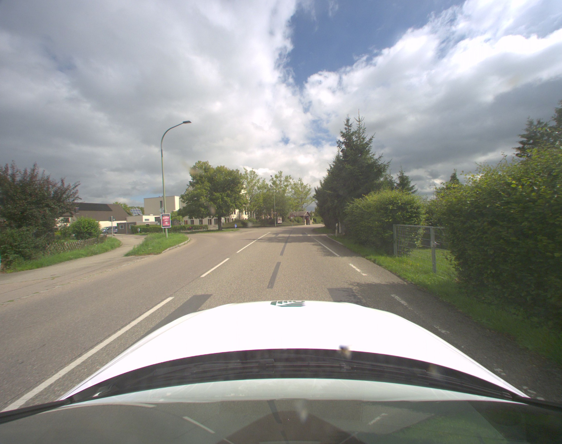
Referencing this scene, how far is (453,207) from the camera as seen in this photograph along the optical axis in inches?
155

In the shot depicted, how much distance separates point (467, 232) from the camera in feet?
12.9

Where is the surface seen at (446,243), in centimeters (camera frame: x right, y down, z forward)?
(350, 49, 456)

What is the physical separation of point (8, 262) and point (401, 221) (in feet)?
56.2

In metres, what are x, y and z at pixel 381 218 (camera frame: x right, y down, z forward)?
(3.95, -0.10, 8.57)

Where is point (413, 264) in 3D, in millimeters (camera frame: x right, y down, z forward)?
(4262, 1419, 6965)

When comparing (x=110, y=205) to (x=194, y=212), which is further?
(x=110, y=205)

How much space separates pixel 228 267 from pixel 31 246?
36.0ft

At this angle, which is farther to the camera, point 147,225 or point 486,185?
point 147,225

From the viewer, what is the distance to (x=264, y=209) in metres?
64.0

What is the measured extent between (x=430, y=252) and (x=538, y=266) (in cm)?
345

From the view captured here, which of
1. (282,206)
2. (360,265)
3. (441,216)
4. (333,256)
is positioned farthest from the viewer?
(282,206)

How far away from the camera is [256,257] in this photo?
8.74 metres

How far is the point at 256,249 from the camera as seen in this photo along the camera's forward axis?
1113cm

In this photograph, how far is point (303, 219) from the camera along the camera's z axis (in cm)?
5705

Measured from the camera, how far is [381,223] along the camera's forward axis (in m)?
8.74

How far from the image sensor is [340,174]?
14775 millimetres

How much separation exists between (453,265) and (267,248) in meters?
8.30

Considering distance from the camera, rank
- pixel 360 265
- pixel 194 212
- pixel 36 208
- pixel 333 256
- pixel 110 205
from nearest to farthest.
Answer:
pixel 360 265 < pixel 333 256 < pixel 36 208 < pixel 194 212 < pixel 110 205

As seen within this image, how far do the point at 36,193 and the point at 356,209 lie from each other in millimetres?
16617

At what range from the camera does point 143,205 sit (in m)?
67.5

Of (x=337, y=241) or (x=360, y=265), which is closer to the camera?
(x=360, y=265)

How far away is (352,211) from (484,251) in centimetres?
873
